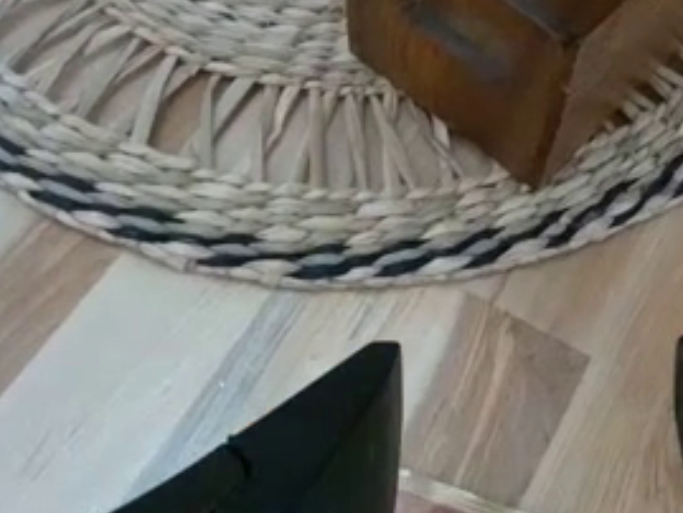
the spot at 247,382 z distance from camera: 23 centimeters
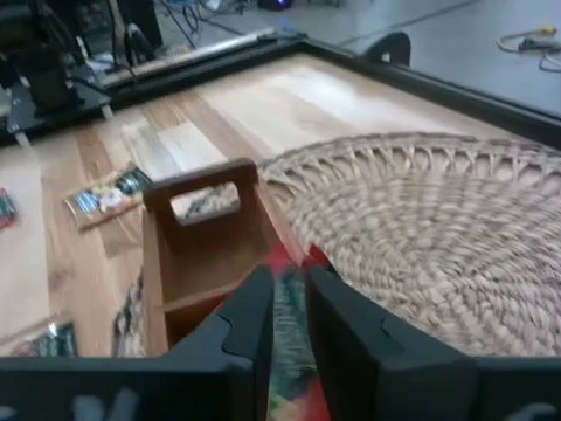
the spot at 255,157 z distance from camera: 36 centimeters
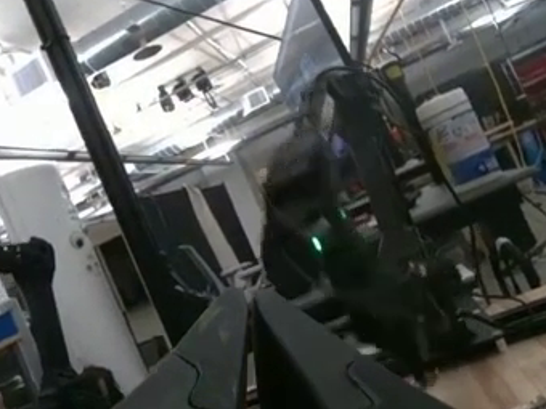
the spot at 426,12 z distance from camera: 503 centimeters
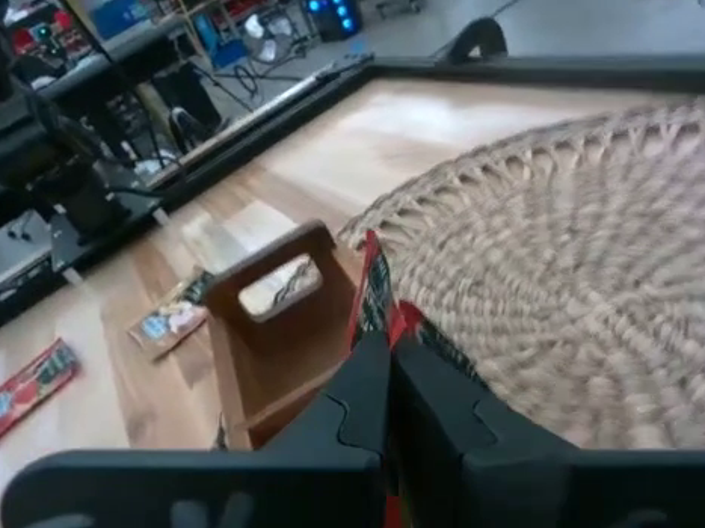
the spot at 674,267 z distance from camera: 22 centimeters
